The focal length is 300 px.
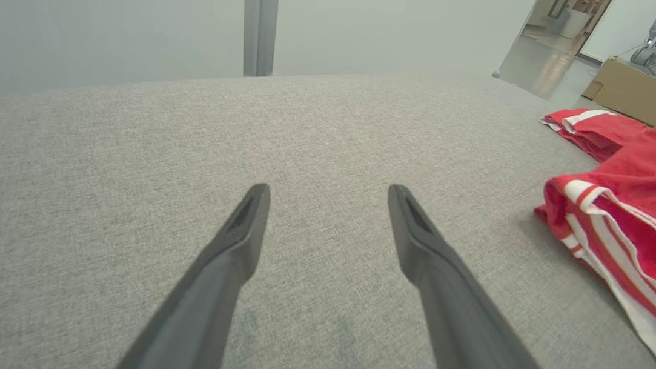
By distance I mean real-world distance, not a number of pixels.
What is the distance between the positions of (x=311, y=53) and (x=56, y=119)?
584 mm

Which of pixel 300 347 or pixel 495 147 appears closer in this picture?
pixel 300 347

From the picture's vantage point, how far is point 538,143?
0.358 metres

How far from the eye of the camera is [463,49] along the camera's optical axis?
97.9 cm

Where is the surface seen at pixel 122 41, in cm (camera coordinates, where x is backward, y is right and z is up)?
(-48.7, -35.8, 24.9)

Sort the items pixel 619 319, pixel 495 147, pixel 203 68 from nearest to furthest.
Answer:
pixel 619 319, pixel 495 147, pixel 203 68

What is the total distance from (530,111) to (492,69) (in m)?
0.832

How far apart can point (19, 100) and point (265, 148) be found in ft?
0.755

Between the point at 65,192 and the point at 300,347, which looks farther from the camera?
the point at 65,192

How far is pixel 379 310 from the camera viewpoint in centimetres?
15.9

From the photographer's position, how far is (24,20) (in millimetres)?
400

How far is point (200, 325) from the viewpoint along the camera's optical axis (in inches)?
2.39

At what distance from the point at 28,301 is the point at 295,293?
122mm

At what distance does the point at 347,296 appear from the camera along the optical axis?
0.160m

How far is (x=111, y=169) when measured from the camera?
0.189 m

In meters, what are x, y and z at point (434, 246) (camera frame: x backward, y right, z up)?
(-0.079, 0.028, -0.016)

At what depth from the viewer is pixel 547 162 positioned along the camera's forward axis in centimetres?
32.8

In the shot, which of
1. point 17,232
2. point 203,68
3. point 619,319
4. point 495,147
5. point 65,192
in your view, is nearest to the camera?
point 17,232

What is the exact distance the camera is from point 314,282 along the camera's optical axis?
0.528ft

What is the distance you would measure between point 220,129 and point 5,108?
184 mm

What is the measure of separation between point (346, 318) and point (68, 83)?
617mm

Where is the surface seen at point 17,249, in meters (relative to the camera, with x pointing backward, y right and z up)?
(-0.138, -0.157, -0.033)

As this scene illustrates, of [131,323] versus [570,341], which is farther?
[570,341]
